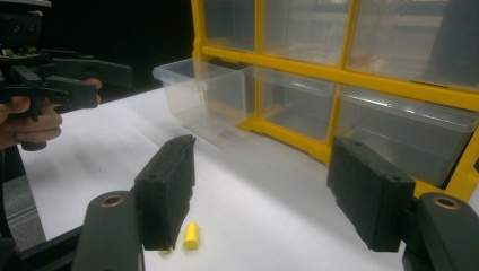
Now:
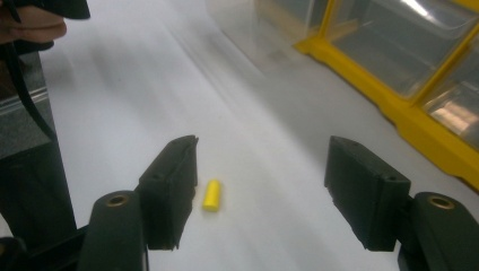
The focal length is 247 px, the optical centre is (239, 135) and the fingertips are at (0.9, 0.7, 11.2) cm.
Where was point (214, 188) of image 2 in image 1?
[193, 228]
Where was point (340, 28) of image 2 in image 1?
[269, 110]
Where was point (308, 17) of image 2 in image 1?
[244, 106]
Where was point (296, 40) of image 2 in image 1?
[239, 121]
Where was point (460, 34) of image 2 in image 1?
[330, 93]
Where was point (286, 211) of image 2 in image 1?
[260, 239]
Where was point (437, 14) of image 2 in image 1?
[313, 85]
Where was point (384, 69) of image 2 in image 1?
[305, 128]
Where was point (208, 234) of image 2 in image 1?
[190, 266]
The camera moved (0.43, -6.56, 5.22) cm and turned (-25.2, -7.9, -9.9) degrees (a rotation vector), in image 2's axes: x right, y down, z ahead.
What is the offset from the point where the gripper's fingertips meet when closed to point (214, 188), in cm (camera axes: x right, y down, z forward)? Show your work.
Same point in image 1: (193, 228)
Lens distortion: small
Without the rotation = (193, 228) rotated by (25.2, 7.9, 9.9) degrees = (224, 109)
Disparity in y = 109 - 188 = -79 px
Pixels from centre = 109 - 135 = -26 px
Depth = (focal length * move down - pixels from centre * move ahead) / disparity = (247 * (-6.56) - (-26) * 5.22) / (-79) = (-1620.32 - (-135.72)) / (-79) = -1484.6 / (-79) = 18.8 cm
Right of the camera = (x - centre x) * depth / focal length = (214 - 239) * 18.8 / 247 = -1.9 cm
Down from the camera = (y - centre y) * depth / focal length = (188 - 135) * 18.8 / 247 = 4.0 cm
Offset = (right, down, depth) - fingertips = (-1.9, 4.0, 18.8) - (0.9, 0.7, 11.2) = (-2.8, 3.3, 7.6) cm
Between the fingers? no
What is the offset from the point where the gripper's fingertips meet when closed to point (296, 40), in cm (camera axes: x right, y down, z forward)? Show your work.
Same point in image 1: (239, 121)
Lens distortion: small
Without the rotation = (239, 121) rotated by (25.2, 7.9, 9.9) degrees = (289, 4)
Disparity in y = 4 - 40 = -36 px
Pixels from centre = 4 - 135 = -131 px
Depth = (focal length * move down - pixels from centre * move ahead) / disparity = (247 * (-6.56) - (-131) * 5.22) / (-36) = (-1620.32 - (-683.82)) / (-36) = -936.5 / (-36) = 26.0 cm
Right of the camera = (x - centre x) * depth / focal length = (296 - 239) * 26.0 / 247 = 6.0 cm
Down from the camera = (y - centre y) * depth / focal length = (40 - 135) * 26.0 / 247 = -10.0 cm
Offset = (right, down, depth) - fingertips = (6.0, -10.0, 26.0) - (0.9, 0.7, 11.2) = (5.1, -10.7, 14.8) cm
Between the fingers? no
